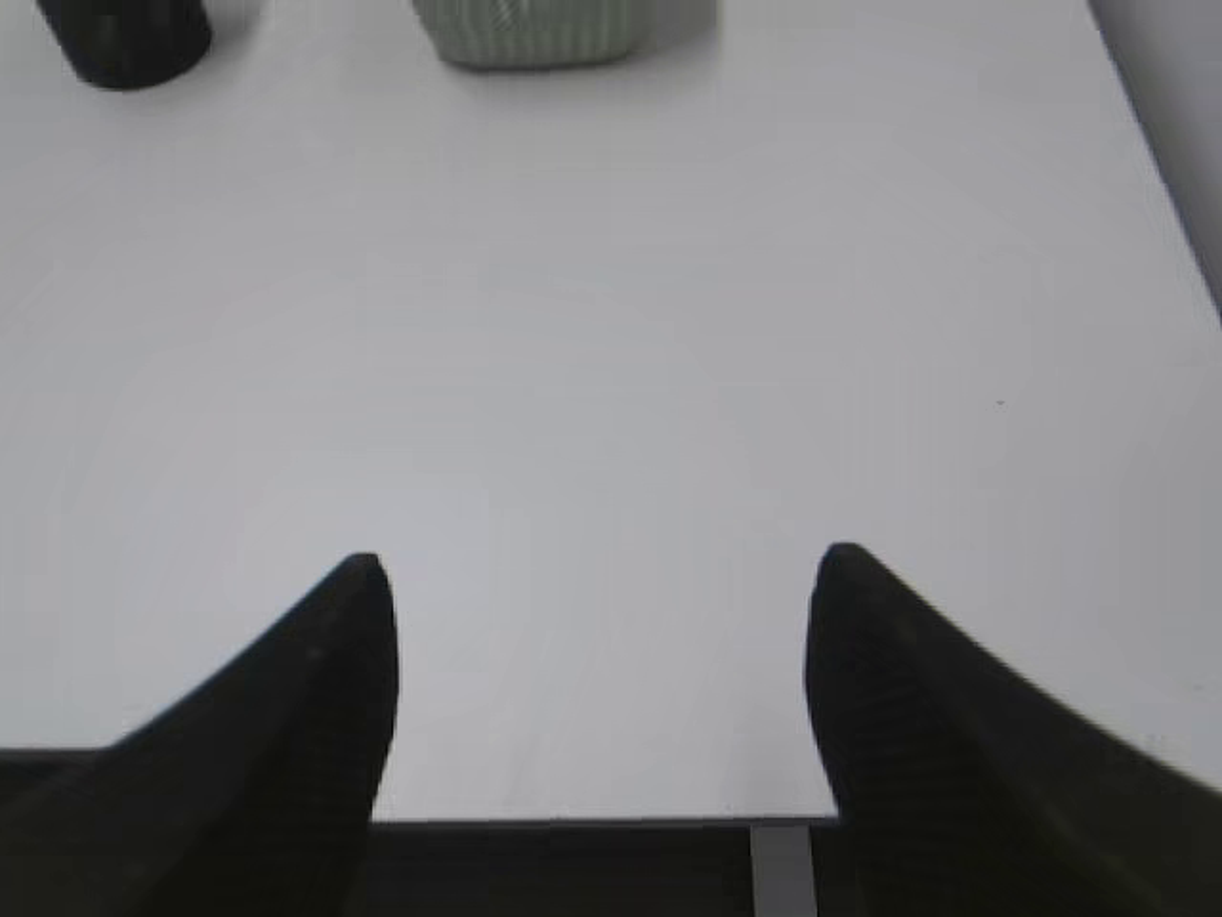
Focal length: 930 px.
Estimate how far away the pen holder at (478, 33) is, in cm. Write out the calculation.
True size ≈ 11.3 cm
Opposite edges: (430, 34), (646, 34)
Size in the image = 646 − 430 = 216 px
Distance from the camera = focal length × true size ÷ size in the image = 930 × 11.3 ÷ 216 = 48.7 cm
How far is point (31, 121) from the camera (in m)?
0.497
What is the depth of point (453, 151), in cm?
47.8
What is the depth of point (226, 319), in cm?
42.5
